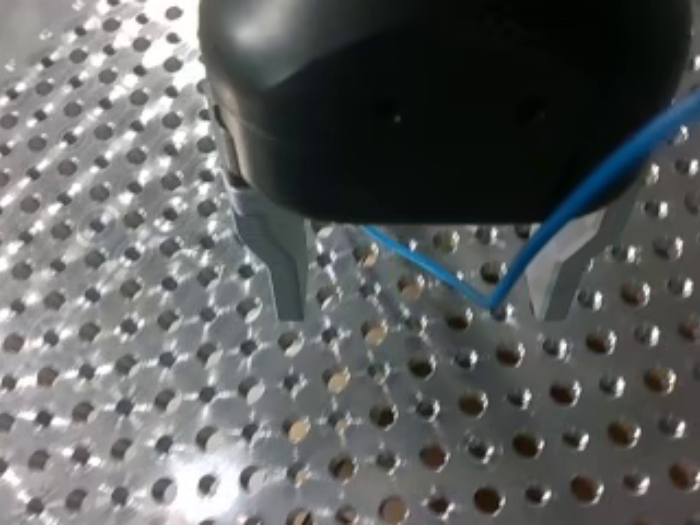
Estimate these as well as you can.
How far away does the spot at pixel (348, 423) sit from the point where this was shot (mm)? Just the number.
206

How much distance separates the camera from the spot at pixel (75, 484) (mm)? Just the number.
212

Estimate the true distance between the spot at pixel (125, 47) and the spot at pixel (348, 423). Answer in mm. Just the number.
188

